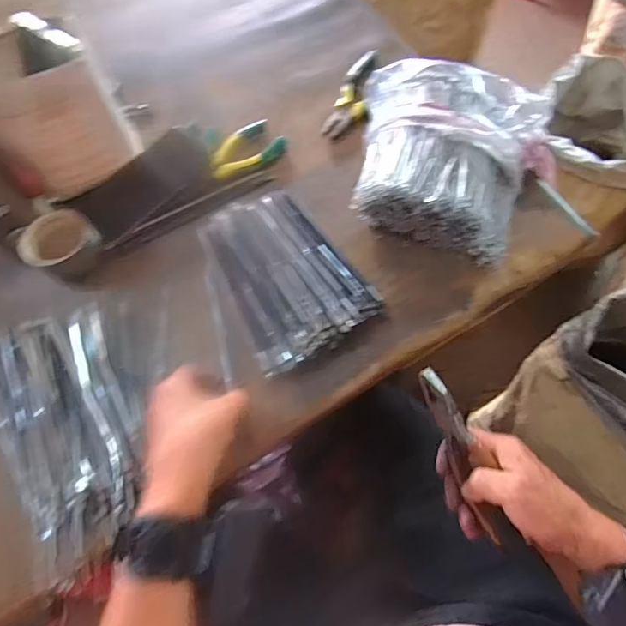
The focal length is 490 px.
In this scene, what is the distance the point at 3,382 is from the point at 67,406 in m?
0.076

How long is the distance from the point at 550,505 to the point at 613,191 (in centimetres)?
65.5

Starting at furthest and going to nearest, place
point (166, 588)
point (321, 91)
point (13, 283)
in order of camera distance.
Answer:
point (321, 91), point (13, 283), point (166, 588)

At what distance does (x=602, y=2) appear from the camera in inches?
53.62

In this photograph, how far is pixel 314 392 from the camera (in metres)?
0.486

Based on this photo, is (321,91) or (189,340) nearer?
(189,340)

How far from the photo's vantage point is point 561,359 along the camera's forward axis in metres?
0.568

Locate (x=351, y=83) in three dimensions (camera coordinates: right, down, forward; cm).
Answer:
(5.2, -30.9, 62.3)

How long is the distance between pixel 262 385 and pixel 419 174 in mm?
257

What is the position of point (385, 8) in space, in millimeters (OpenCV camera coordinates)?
(165, -694, 1029)

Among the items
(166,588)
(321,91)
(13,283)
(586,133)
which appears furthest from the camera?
(586,133)

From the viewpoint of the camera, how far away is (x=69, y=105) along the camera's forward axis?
501 mm

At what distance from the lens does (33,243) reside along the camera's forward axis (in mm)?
530

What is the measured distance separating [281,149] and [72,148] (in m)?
0.225

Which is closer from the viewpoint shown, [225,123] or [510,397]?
[225,123]

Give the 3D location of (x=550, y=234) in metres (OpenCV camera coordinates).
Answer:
(0.274, -0.091, 0.525)

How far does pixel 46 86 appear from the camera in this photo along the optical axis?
0.476 m

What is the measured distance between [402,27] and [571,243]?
793 millimetres

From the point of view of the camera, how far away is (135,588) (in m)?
0.335

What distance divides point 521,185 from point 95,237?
1.546 ft

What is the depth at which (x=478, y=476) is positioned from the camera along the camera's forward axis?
0.385 meters

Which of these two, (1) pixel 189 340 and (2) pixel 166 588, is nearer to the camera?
(2) pixel 166 588

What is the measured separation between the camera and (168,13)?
0.712 meters
